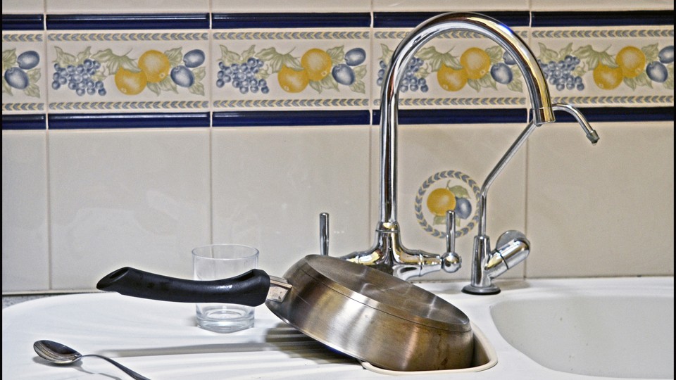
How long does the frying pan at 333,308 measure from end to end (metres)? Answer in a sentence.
It's about 0.37m long.
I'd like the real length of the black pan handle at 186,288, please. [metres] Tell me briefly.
Around 0.17m, longest side.
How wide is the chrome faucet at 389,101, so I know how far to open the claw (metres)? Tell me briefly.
About 0.20m across.
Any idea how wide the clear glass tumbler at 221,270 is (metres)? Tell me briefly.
Just about 0.07m.
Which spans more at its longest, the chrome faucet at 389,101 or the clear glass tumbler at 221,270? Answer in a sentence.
The chrome faucet is bigger in reality.
